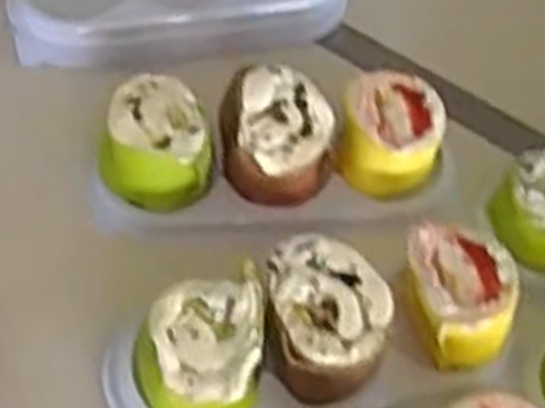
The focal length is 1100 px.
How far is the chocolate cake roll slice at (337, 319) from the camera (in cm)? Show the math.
Edge pixels: (317, 234), (317, 406)
Physical span ~ 8.5 cm
Span in the image = 406 - 234 = 172 px
Distance from the camera = focal length * physical span / span in the image = 1100 * 8.5 / 172 = 54.4 cm
